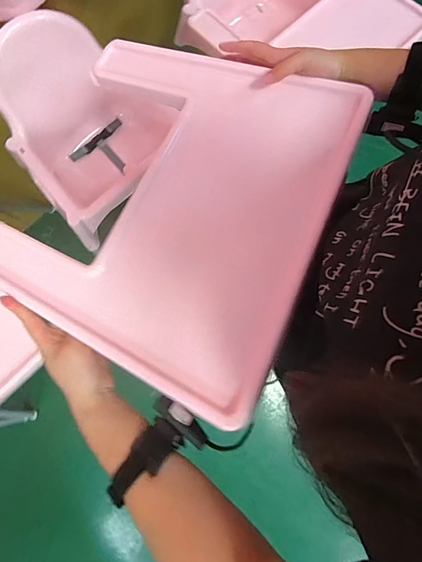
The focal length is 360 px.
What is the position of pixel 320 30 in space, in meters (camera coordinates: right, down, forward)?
(0.275, -0.623, 0.815)

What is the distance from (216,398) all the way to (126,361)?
98mm

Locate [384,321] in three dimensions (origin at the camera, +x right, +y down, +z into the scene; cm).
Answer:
(10.7, 2.2, 24.5)

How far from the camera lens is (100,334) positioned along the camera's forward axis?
41.2 cm

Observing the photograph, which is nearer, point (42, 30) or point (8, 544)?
point (42, 30)

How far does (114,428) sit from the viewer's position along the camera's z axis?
0.426 meters

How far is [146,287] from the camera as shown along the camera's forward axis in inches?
17.46

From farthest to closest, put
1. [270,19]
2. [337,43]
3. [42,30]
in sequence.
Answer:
[270,19], [337,43], [42,30]

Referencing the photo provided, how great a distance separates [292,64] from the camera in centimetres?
41.2

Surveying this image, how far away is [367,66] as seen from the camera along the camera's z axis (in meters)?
0.428

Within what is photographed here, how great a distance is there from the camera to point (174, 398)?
378 mm

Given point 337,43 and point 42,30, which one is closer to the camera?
point 42,30

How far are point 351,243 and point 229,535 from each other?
0.950 feet

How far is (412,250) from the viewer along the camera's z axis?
247 mm

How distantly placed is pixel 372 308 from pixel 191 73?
40.2 cm

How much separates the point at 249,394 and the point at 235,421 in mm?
29

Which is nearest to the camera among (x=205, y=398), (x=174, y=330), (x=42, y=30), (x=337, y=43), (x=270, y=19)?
(x=205, y=398)

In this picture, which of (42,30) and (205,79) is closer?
(205,79)

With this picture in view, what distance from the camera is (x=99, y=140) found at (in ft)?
3.015

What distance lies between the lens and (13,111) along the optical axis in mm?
685

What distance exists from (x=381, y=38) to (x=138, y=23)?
64.4 centimetres

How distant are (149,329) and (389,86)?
0.418 metres

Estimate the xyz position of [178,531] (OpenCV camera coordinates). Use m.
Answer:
(-0.032, 0.218, 0.378)
